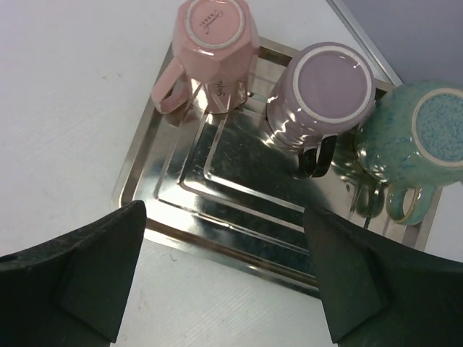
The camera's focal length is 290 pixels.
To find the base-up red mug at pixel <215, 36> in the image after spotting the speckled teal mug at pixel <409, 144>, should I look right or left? left
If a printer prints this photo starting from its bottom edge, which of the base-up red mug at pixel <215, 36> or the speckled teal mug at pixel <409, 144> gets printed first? the speckled teal mug
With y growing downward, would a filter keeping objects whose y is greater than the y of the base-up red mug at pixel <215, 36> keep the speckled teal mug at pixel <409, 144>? yes
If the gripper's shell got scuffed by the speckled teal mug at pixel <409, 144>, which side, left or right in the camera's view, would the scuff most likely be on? right
